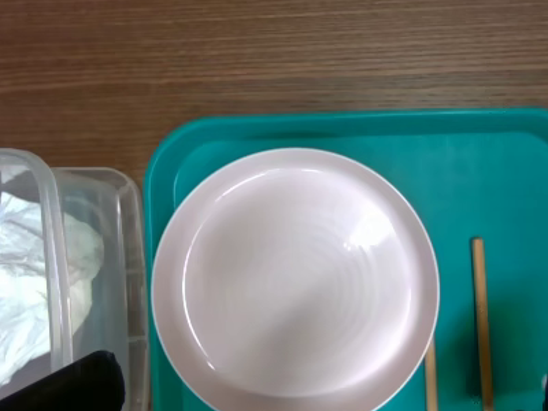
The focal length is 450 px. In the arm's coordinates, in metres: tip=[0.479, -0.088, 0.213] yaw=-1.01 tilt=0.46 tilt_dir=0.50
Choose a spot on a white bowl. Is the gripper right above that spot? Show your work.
White bowl: at (296, 273)
Spot straight below the gripper: (324, 267)
Offset right in the picture ~ -0.019 m
Offset up in the picture ~ -0.004 m
Picture right, in the arm's axes = (cos(yaw), sin(yaw)) = (cos(-1.01), sin(-1.01)) = (0.532, -0.847)
Picture up, in the arm's axes = (-sin(yaw), cos(yaw)) = (0.847, 0.532)
Move = offset right * picture right + offset up * picture up = -0.019 * (0.532, -0.847) + (-0.004) * (0.847, 0.532) = (-0.013, 0.014) m
New position = tip + move = (0.479, -0.088) + (-0.013, 0.014) = (0.466, -0.074) m
Length of the move = sqrt((-0.013)**2 + 0.014**2) = 0.019 m
Lined up (within 0.02 m)? 0.019 < 0.02, so yes
